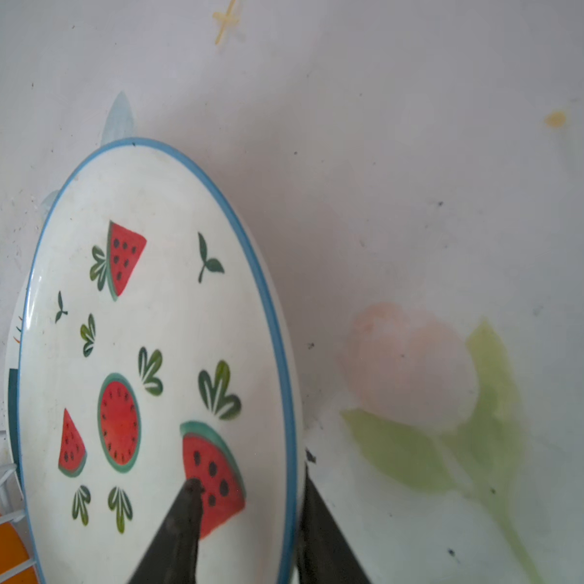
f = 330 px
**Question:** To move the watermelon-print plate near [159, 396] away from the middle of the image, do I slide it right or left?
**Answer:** left

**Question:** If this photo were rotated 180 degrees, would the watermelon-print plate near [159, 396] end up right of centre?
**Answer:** yes

